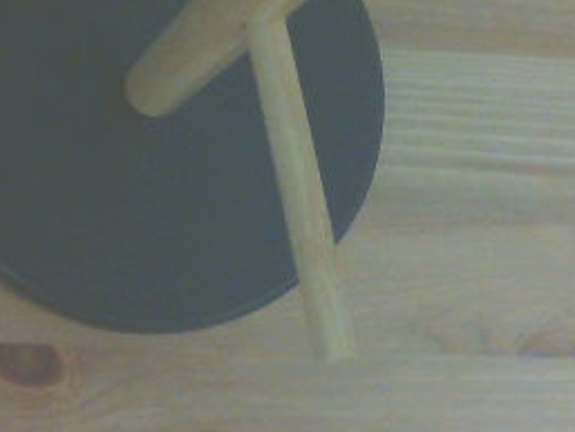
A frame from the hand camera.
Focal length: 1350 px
1. Which of the point at (495, 34) or the point at (54, 222) is the shorter distance from the camera? Return JSON.
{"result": "point at (54, 222)"}
2. Estimate depth: the point at (171, 251). Use inches. Return JSON.
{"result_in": 16.8}
3. How far is the point at (142, 137) from where the picture was taken (inches)? Return JSON.
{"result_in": 16.8}
